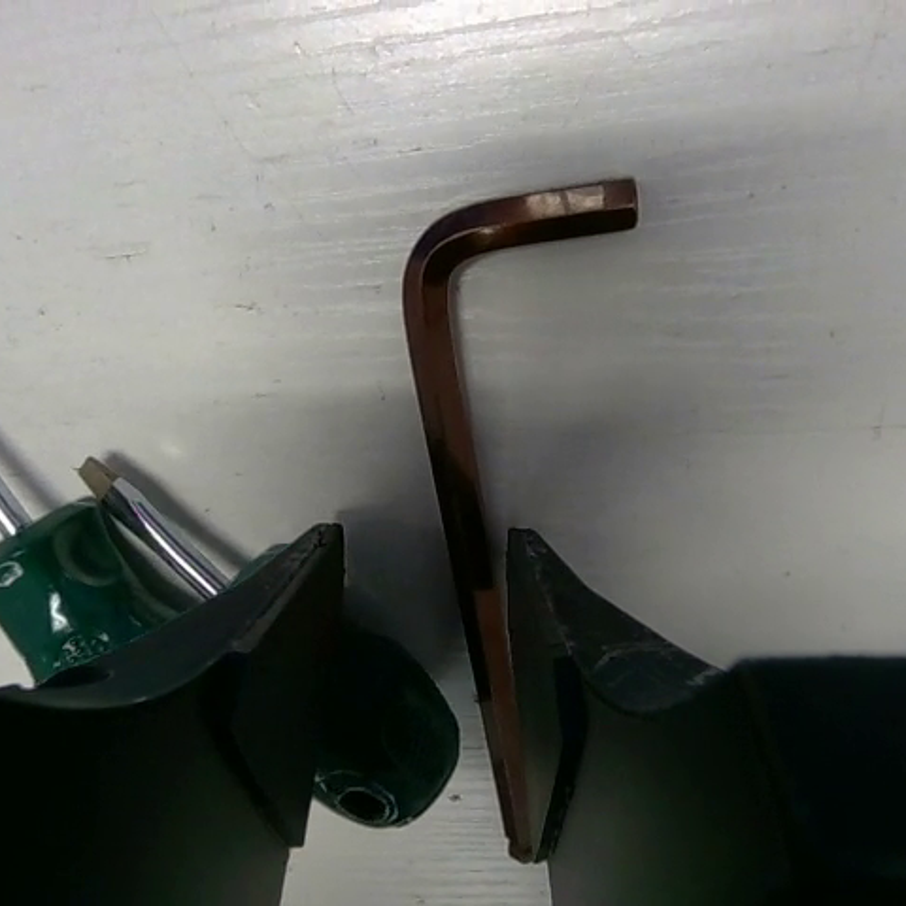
(1) In the picture, would the hex key located at [595, 208] be moved right or left to get to the screwdriver located at [57, 586]?
Solution: left
(2) Which way, up or down in the image, would the hex key located at [595, 208] have to slide to end up at the screwdriver located at [57, 586]?
Solution: down
